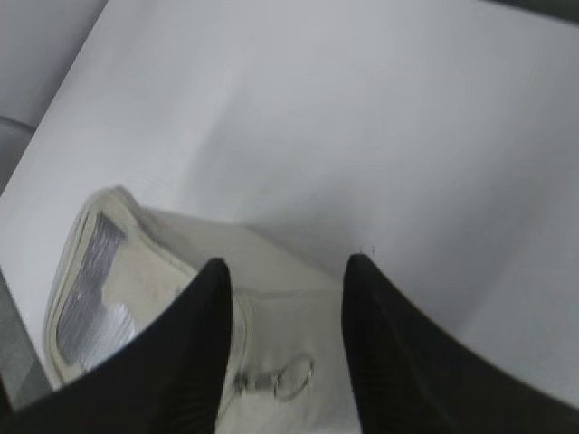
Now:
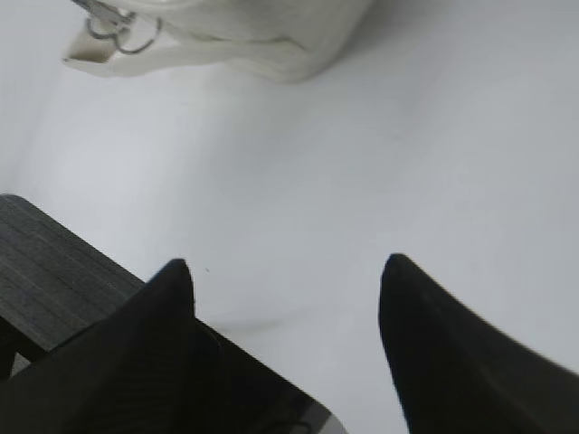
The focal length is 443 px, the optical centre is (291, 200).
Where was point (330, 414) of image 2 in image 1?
out of view
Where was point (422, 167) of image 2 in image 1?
out of view
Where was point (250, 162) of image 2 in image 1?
out of view
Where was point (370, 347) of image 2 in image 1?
out of view
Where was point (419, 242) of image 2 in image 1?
out of view
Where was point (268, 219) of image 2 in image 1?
out of view
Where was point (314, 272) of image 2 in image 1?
out of view
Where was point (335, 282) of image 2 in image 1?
out of view
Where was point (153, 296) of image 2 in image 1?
on the gripper
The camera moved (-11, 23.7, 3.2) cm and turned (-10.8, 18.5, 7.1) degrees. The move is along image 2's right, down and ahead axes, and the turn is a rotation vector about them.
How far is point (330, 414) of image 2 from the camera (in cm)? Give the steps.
Match in image 1: out of view, so can't triangulate
Depth by eye ≈ 27.2 cm
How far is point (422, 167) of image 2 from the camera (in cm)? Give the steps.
Match in image 1: out of view, so can't triangulate
Depth by eye ≈ 25.7 cm
